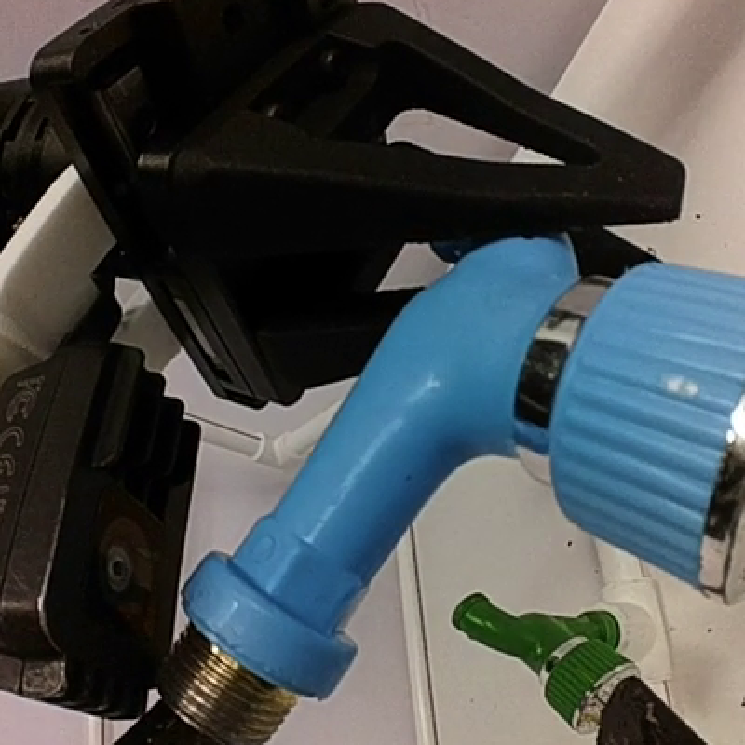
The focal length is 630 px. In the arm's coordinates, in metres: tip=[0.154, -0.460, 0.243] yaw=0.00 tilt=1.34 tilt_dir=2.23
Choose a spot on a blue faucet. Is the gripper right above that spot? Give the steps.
Blue faucet: pixel (433, 434)
Where the gripper would land: (417, 706)
Offset right in the picture ≈ 0.027 m
Offset up in the picture ≈ 0.037 m
Picture right, in the arm's axes = (cos(yaw), sin(yaw)) = (cos(0.00), sin(0.00)) = (1.000, 0.000)
Picture up, in the arm's axes = (-sin(yaw), cos(yaw)) = (0.000, 1.000)
Move = offset right · picture right + offset up · picture up = 0.027 · (1.000, 0.000) + 0.037 · (0.000, 1.000) = (0.027, 0.037) m
New position = tip + move = (0.154, -0.460) + (0.027, 0.037) = (0.181, -0.423) m
Length of the move = √(0.027² + 0.037²) = 0.046 m
Lined up (within 0.02 m)? 0.046 ≥ 0.02, so no
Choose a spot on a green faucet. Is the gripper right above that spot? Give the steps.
Green faucet: pixel (554, 643)
Where the gripper would land: (417, 706)
Offset right in the picture ≈ -0.149 m (as if seen from straight overhead; perspective puts the point's pixel right of the landing spot)
Offset up in the picture ≈ 0.014 m
Picture right, in the arm's axes = (cos(yaw), sin(yaw)) = (cos(0.00), sin(0.00)) = (1.000, 0.000)
Picture up, in the arm's axes = (-sin(yaw), cos(yaw)) = (0.000, 1.000)
Move = offset right · picture right + offset up · picture up = -0.149 · (1.000, 0.000) + 0.014 · (0.000, 1.000) = (-0.149, 0.014) m
New position = tip + move = (0.154, -0.460) + (-0.149, 0.014) = (0.005, -0.446) m
Length of the move = √((-0.149)² + 0.014²) = 0.150 m
Lined up (within 0.02 m)? 0.150 ≥ 0.02, so no
